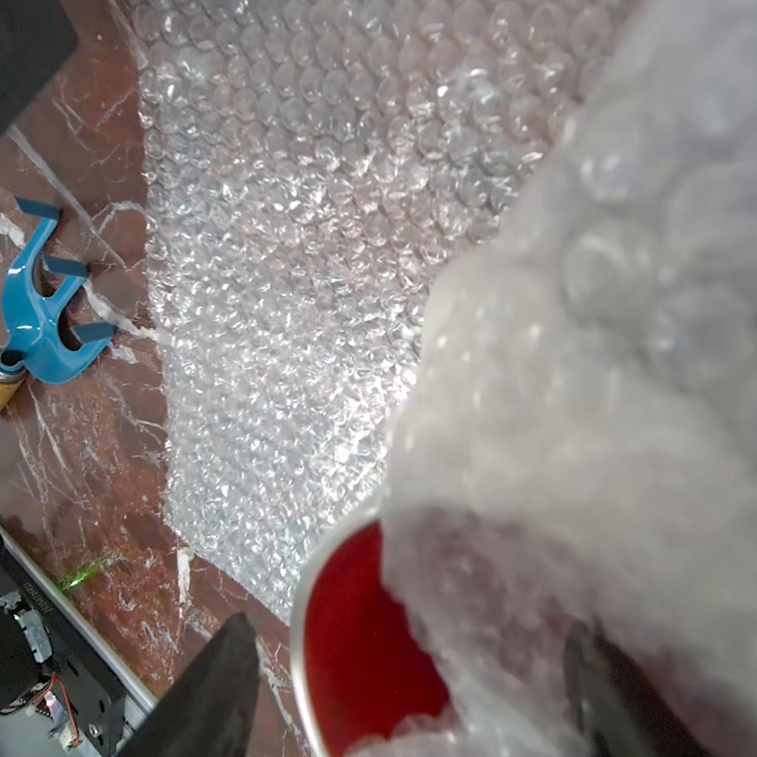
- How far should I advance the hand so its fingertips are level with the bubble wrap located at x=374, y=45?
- Looks like 0.112 metres.
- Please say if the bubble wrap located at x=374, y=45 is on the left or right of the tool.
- Looks like left.
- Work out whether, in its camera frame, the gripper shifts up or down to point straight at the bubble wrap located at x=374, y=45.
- Up.
